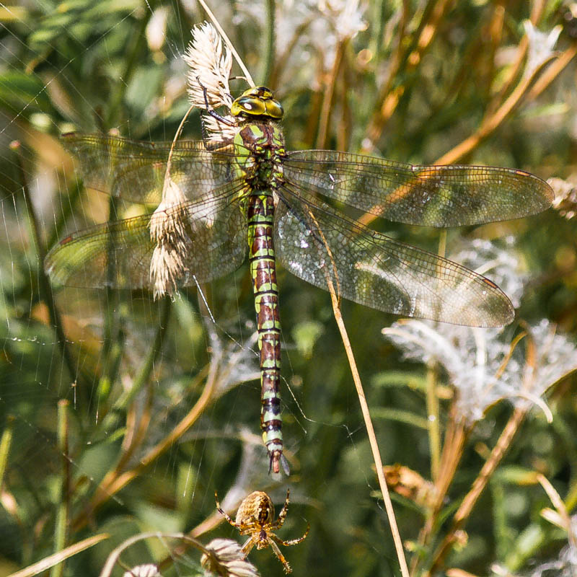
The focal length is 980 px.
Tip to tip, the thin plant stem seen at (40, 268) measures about 2 inches.
